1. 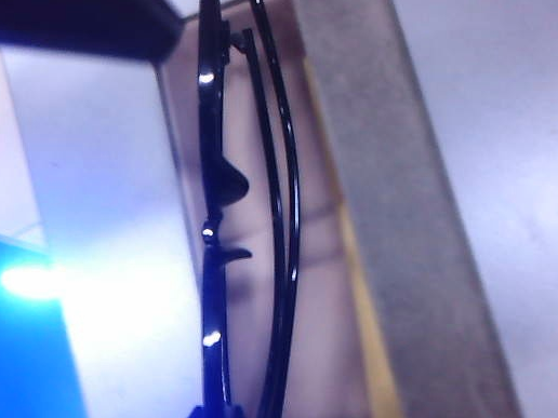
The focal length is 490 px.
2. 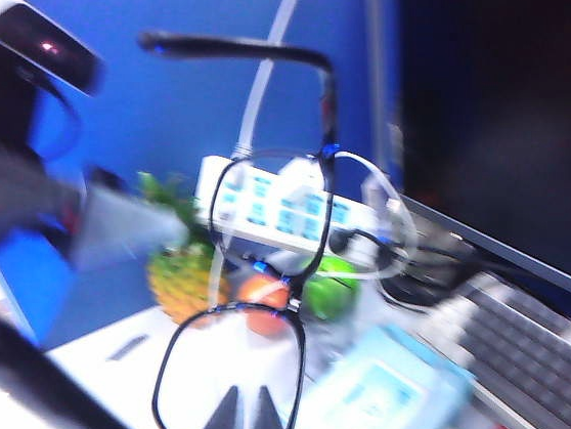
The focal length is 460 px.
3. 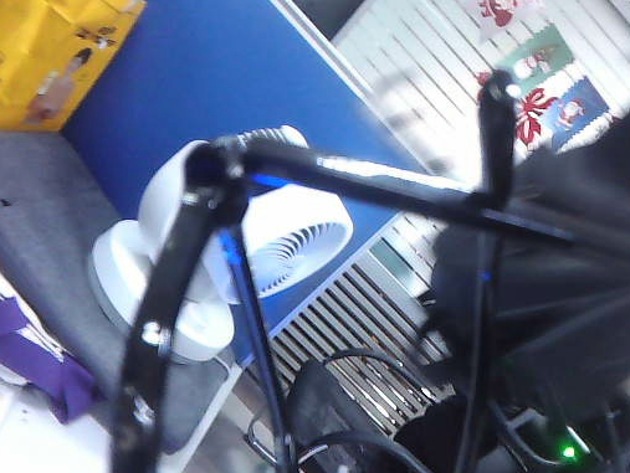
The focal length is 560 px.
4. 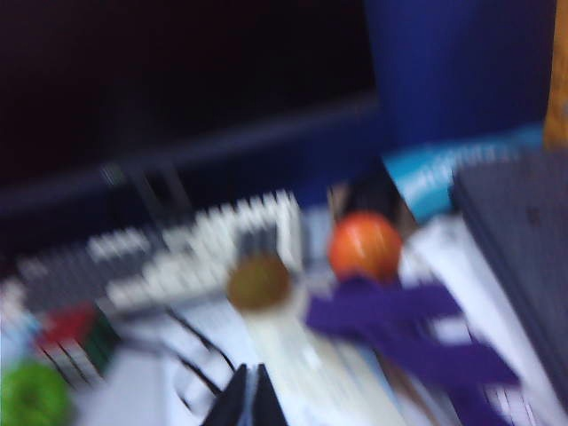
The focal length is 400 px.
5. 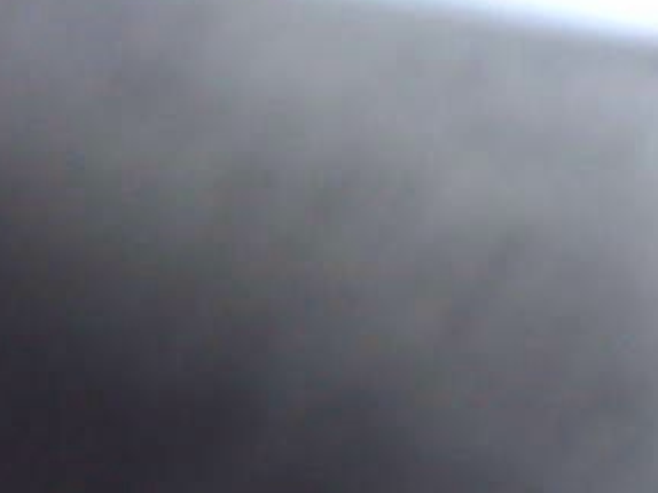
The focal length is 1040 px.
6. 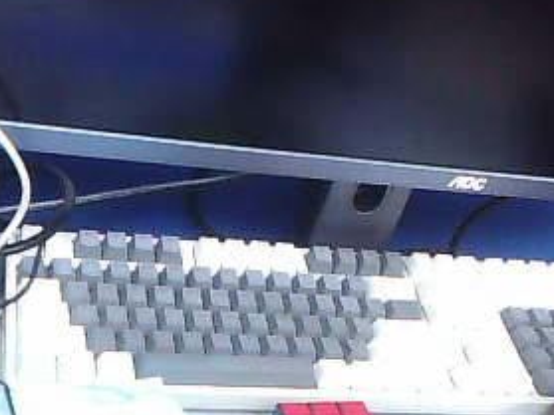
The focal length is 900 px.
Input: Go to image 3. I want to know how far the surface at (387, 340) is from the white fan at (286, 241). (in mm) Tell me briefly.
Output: About 1734 millimeters.
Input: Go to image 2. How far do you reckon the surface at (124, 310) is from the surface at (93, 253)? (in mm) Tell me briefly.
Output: About 454 millimeters.
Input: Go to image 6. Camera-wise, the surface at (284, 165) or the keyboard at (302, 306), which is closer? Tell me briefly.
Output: Should be the surface at (284, 165).
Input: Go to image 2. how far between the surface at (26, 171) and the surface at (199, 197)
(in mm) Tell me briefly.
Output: About 422 millimeters apart.
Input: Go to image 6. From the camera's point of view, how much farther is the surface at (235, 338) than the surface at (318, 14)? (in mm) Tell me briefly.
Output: Roughly 116 millimeters.
